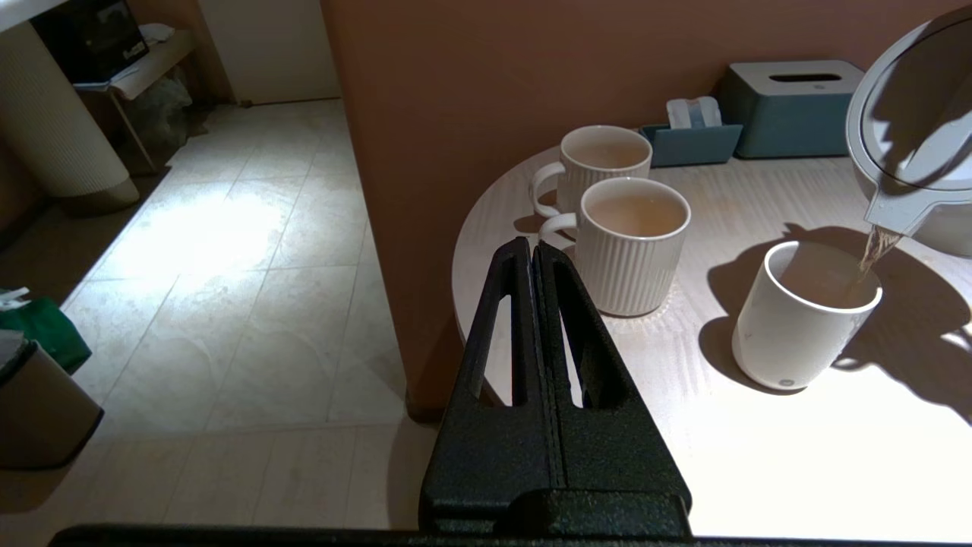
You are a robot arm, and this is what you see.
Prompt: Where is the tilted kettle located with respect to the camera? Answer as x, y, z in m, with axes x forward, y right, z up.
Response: 0.322, 0.289, 0.097

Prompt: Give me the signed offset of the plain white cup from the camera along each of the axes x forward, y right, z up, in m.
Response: 0.332, 0.218, -0.024

